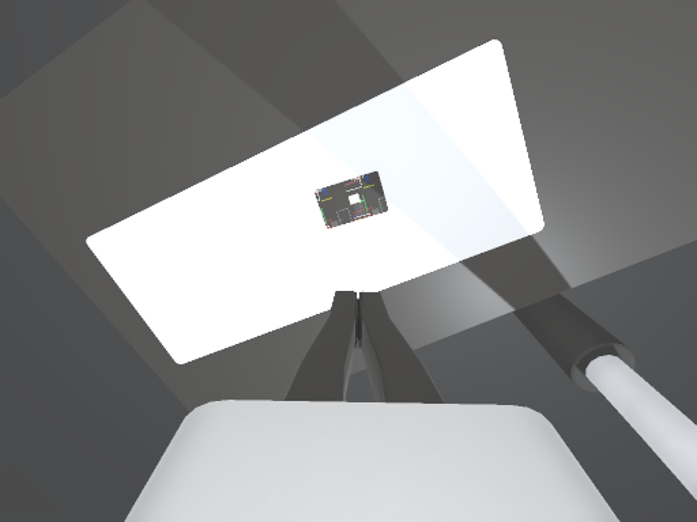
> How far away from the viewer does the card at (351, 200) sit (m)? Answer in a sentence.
From where the picture was taken, the card at (351, 200) is about 0.417 m away.
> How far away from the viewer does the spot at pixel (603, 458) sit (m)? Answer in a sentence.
From where the picture was taken, the spot at pixel (603, 458) is about 1.418 m away.
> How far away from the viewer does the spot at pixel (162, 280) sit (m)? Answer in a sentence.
From where the picture was taken, the spot at pixel (162, 280) is about 0.471 m away.
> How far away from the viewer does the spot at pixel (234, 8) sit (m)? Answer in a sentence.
From where the picture was taken, the spot at pixel (234, 8) is about 0.349 m away.
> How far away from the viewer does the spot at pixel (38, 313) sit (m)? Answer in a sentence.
From where the picture was taken, the spot at pixel (38, 313) is about 1.262 m away.
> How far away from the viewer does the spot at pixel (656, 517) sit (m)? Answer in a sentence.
From where the picture was taken, the spot at pixel (656, 517) is about 1.540 m away.
